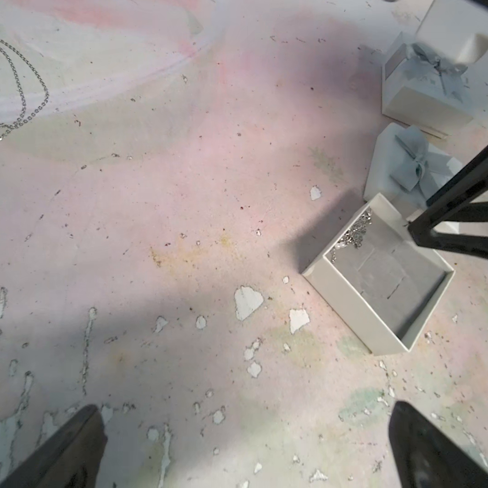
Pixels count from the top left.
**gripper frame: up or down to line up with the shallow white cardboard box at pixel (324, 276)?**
down

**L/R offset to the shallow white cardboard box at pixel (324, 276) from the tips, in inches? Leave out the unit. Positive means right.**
2.0

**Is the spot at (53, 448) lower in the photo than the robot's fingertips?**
yes

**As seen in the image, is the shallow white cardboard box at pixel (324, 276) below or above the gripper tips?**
above

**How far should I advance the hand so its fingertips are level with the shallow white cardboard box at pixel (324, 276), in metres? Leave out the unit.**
0.103

